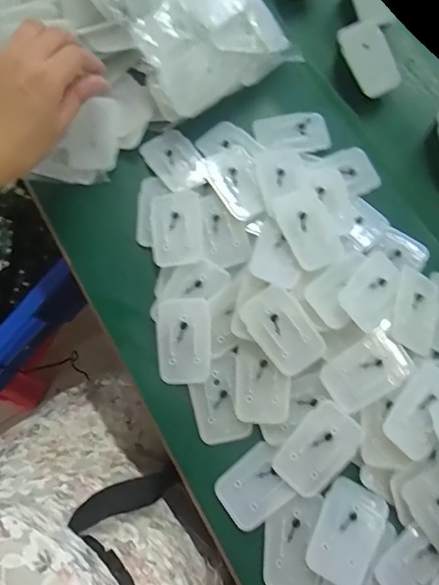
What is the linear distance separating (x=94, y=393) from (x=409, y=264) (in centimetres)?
36.5

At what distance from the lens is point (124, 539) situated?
13.51 inches

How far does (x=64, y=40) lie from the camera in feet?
1.123

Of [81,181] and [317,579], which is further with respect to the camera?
[81,181]

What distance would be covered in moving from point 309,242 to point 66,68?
0.231 m

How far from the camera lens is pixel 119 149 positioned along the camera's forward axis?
1.379 ft

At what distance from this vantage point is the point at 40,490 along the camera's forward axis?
1.232ft

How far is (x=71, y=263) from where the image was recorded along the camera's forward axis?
0.412m

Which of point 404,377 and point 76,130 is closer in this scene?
point 404,377

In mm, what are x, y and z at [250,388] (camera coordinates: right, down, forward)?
(25, 78, 367)

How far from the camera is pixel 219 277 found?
39.1cm

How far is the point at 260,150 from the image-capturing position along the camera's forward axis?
409 millimetres

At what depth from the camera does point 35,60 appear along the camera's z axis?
329mm

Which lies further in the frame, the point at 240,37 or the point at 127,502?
the point at 240,37

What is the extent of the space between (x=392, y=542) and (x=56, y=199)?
401 mm

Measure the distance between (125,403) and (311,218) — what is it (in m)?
0.285

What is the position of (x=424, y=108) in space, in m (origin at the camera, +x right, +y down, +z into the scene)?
(0.206, -0.186, 0.455)

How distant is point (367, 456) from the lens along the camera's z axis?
34.8cm

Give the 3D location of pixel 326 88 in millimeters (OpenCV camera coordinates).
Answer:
(113, -215, 477)

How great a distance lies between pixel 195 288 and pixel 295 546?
21.7 cm

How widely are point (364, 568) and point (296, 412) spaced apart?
119 millimetres
